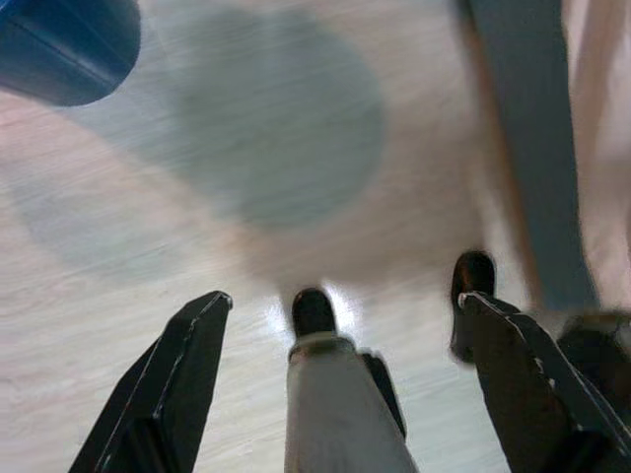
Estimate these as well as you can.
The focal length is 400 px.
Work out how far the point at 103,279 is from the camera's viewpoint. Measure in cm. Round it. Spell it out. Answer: sixty-four centimetres
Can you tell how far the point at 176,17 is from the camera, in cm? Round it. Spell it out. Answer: sixty-two centimetres
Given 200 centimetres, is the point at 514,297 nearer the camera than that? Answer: yes
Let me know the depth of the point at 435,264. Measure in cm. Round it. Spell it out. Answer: sixty-six centimetres
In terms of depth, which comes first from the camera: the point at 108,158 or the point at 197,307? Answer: the point at 197,307
